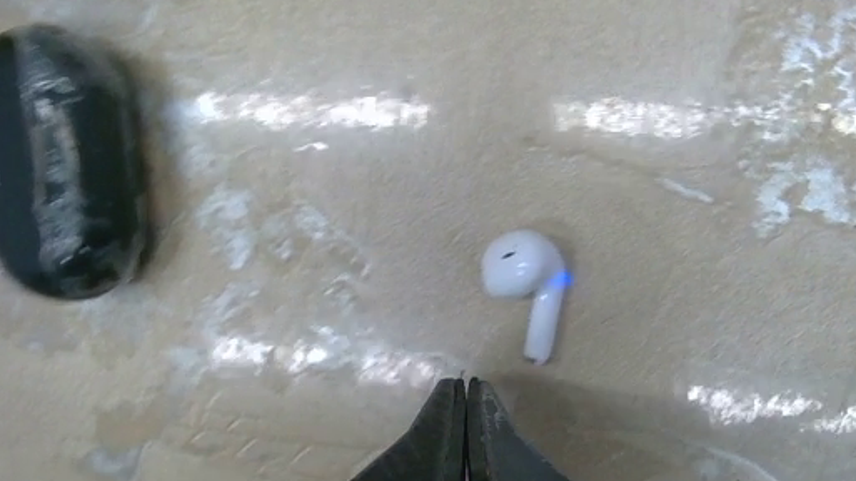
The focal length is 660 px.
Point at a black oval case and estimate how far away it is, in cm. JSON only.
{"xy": [50, 101], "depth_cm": 15.0}
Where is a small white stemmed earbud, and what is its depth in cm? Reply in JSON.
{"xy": [521, 259], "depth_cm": 14.7}
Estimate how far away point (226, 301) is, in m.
0.176
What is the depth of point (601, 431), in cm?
16.0
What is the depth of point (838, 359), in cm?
14.6
